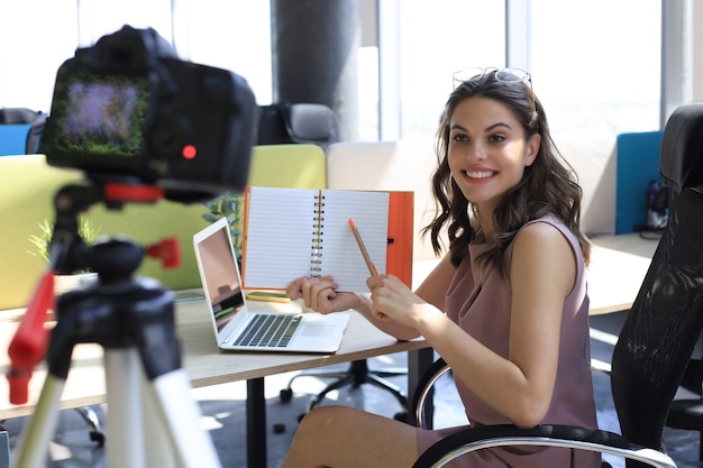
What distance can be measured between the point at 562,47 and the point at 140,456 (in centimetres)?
514

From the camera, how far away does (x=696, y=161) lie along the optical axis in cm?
148

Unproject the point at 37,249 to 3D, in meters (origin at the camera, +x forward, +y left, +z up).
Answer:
(2.38, 0.93, -0.05)

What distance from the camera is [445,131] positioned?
1801mm

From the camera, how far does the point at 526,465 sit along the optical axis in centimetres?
151

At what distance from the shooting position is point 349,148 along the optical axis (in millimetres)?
2928

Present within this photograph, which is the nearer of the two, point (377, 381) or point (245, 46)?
point (377, 381)

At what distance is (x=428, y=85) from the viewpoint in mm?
7430

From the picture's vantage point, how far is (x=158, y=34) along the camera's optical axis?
722 mm

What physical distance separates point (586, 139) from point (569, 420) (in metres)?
2.09

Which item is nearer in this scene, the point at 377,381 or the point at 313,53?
the point at 377,381

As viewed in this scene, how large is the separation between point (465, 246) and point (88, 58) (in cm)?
124

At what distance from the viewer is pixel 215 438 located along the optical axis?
300 cm

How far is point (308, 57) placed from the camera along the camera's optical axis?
609cm

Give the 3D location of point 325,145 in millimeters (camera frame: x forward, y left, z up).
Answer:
(4863, 159, 535)

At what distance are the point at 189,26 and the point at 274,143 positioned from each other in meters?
3.90

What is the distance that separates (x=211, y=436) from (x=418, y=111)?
5117 millimetres

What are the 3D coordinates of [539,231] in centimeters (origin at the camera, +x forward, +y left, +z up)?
(146, -34, 0)

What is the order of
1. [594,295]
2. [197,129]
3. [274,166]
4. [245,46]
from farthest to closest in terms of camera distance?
[245,46] → [274,166] → [594,295] → [197,129]

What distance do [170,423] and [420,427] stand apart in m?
1.10

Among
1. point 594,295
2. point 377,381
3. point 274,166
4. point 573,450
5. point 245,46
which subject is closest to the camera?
point 573,450

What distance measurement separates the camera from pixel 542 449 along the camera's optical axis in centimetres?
152

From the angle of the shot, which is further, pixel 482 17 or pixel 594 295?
pixel 482 17
